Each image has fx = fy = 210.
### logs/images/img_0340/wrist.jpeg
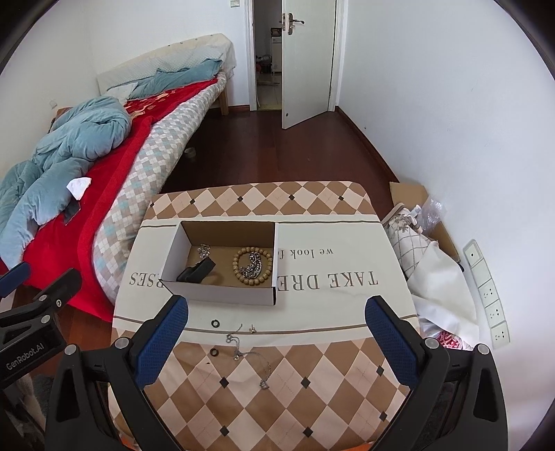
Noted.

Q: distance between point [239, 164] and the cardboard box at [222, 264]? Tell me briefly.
Straight-line distance, point [239, 164] to the cardboard box at [222, 264]: 44.3 inches.
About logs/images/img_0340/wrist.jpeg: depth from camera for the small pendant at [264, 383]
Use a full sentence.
The distance between the lens and the small pendant at [264, 383] is 10.2 inches.
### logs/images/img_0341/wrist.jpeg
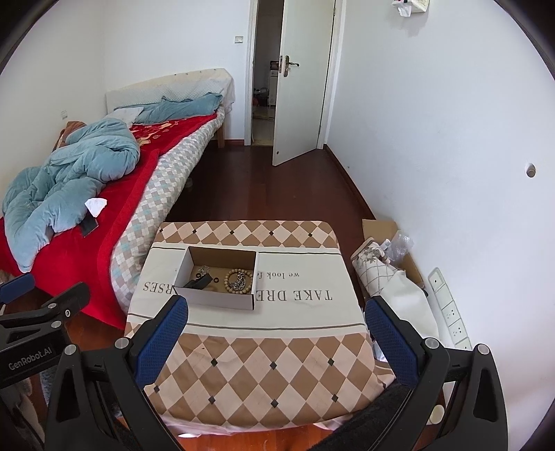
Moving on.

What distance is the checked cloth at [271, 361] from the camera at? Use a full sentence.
In camera coordinates, the checked cloth at [271, 361] has a depth of 15.2 inches.
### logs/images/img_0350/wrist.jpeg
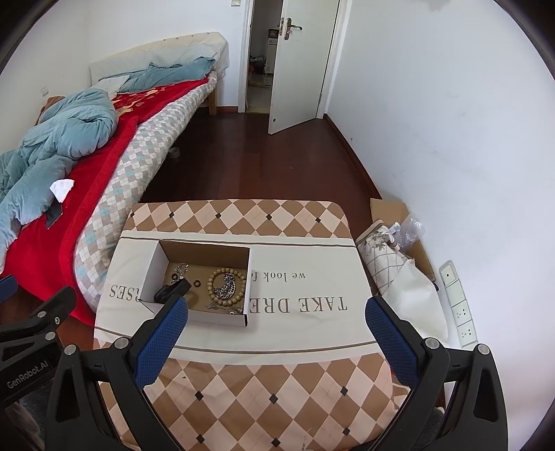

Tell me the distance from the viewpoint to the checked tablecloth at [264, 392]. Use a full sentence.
The scene depth at the checked tablecloth at [264, 392] is 11.0 inches.
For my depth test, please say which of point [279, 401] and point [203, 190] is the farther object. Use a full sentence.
Comparing how far point [279, 401] and point [203, 190] are from the camera, the farther is point [203, 190].
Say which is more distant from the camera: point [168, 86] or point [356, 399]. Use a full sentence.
As for point [168, 86] and point [356, 399], the farther away is point [168, 86].
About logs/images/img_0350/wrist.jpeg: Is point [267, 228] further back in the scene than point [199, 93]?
No
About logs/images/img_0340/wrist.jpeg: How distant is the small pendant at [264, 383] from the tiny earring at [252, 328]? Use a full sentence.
The real-world distance between the tiny earring at [252, 328] and the small pendant at [264, 383] is approximately 3.6 inches.
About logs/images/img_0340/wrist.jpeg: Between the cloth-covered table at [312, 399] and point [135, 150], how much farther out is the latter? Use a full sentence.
The depth of point [135, 150] exceeds that of the cloth-covered table at [312, 399] by 14.5 inches.
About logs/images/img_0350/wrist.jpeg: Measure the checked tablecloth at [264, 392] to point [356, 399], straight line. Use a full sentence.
Going straight from the checked tablecloth at [264, 392] to point [356, 399] covers 6.5 inches.
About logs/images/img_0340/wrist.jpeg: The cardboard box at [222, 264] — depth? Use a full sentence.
The z-distance from the camera to the cardboard box at [222, 264] is 15.3 inches.
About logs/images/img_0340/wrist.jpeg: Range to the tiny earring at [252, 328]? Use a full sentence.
The camera's distance to the tiny earring at [252, 328] comes out to 12.4 inches.
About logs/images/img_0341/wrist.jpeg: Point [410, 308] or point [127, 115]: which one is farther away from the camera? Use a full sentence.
Of point [410, 308] and point [127, 115], the one with the larger depth is point [127, 115].
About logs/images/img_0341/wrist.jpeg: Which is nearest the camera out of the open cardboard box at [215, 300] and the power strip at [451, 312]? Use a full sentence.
Of the open cardboard box at [215, 300] and the power strip at [451, 312], nearest the camera position is the open cardboard box.
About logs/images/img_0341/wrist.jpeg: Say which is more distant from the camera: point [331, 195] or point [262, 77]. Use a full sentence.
From the camera's viewpoint, the farther of point [331, 195] and point [262, 77] is point [262, 77].
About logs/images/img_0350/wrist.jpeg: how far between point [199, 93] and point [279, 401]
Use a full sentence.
From point [199, 93] to point [279, 401] it is 63.7 inches.
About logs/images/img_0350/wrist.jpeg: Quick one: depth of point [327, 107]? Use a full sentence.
From where the picture was taken, point [327, 107] is about 79.2 inches away.
